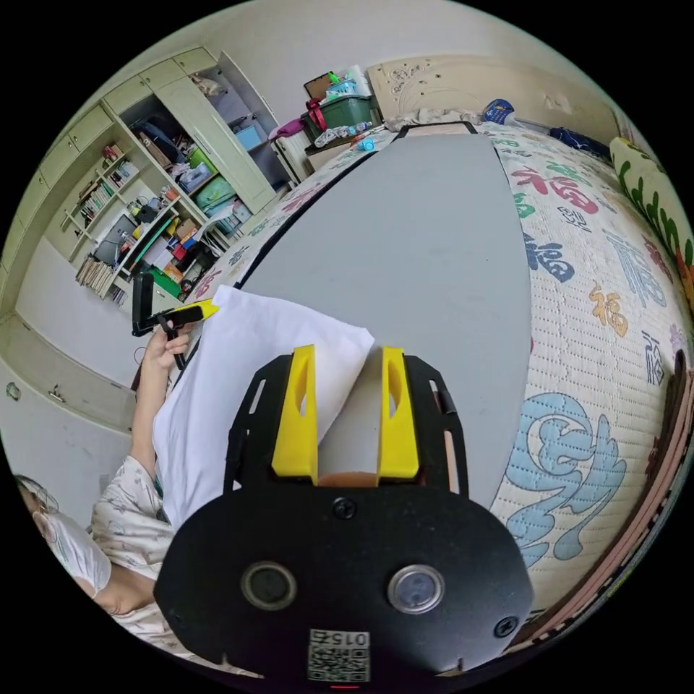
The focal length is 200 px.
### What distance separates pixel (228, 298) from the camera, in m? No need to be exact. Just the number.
0.42

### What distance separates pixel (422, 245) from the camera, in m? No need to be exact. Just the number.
0.29

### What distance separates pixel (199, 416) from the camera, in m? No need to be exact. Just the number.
0.30

